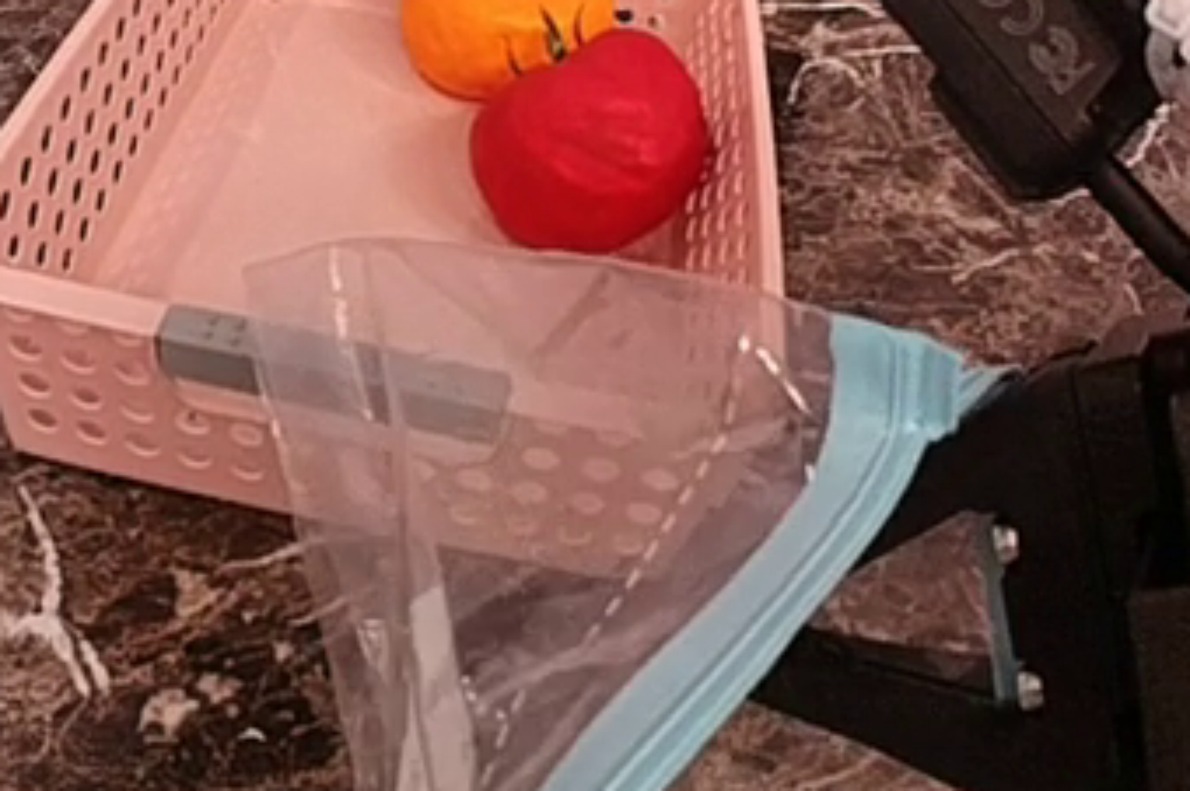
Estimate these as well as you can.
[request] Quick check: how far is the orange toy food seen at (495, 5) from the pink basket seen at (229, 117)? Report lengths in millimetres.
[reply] As the crow flies, the orange toy food seen at (495, 5) to the pink basket seen at (229, 117) is 109 mm.
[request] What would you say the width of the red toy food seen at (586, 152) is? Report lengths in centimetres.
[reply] The estimated width of the red toy food seen at (586, 152) is 7.8 cm.
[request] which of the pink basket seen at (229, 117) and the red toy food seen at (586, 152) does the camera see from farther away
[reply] Measured from the camera, the farther of the pink basket seen at (229, 117) and the red toy food seen at (586, 152) is the pink basket.
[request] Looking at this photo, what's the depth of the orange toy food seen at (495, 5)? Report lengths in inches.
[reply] The distance between the lens and the orange toy food seen at (495, 5) is 16.8 in.
